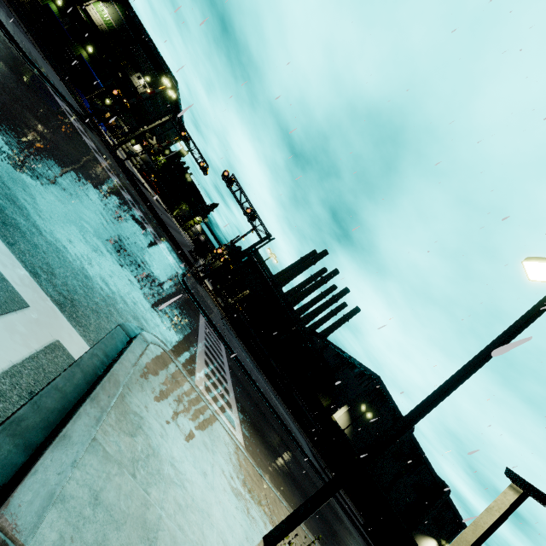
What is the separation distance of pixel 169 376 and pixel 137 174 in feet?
168

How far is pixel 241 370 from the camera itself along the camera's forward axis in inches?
748

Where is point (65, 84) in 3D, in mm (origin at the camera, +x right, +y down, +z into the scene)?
(-18916, -17207, 24859)

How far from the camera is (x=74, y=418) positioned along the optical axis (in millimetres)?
2945

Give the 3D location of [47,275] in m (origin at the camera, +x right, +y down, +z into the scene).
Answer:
(-3.86, 0.04, 4.68)

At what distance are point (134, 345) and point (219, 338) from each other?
13490mm

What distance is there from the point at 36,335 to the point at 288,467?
1386cm

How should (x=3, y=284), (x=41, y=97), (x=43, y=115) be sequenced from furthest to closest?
(x=41, y=97)
(x=43, y=115)
(x=3, y=284)

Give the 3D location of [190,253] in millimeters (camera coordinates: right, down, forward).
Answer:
(-16237, -3786, 53844)

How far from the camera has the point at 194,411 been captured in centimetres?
618

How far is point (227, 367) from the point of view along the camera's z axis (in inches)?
587

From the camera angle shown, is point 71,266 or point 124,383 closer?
point 124,383

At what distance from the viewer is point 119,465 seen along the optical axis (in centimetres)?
316

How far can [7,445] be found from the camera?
2396 millimetres

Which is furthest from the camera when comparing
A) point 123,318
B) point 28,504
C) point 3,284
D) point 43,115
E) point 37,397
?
point 43,115

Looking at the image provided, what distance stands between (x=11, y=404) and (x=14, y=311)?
1.33 metres

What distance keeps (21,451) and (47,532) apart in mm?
771

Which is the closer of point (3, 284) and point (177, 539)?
point (177, 539)

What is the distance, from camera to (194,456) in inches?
192

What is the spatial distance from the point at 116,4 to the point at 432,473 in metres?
102

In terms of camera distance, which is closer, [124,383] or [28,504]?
[28,504]

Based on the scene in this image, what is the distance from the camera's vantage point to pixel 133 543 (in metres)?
2.71

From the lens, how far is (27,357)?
3.27 m
